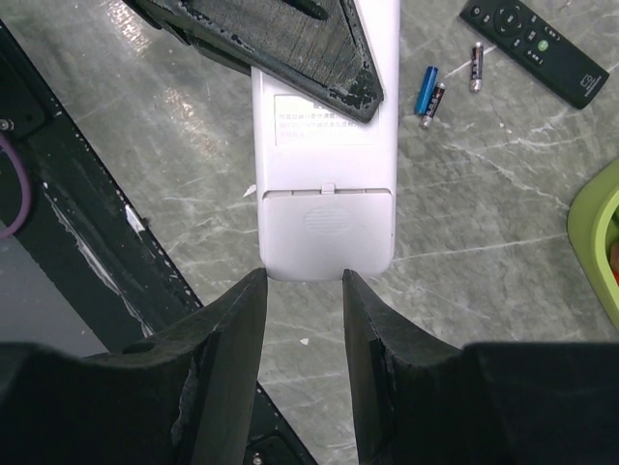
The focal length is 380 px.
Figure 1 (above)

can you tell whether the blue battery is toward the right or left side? right
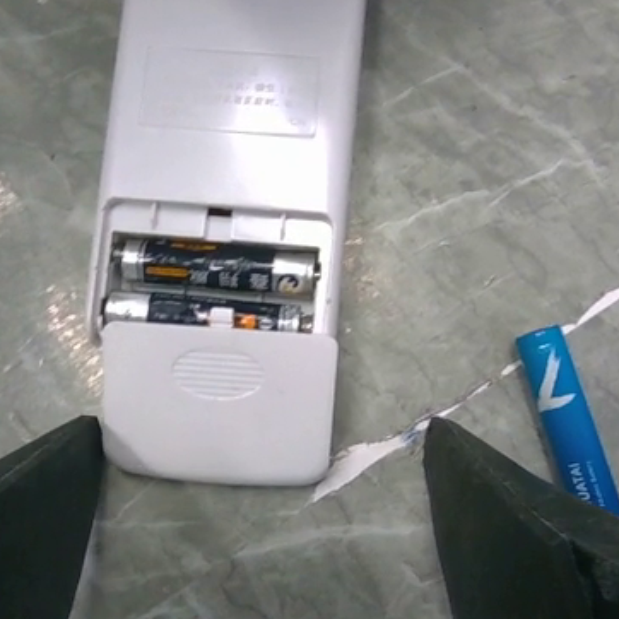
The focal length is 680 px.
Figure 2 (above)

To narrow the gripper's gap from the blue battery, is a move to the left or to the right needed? right
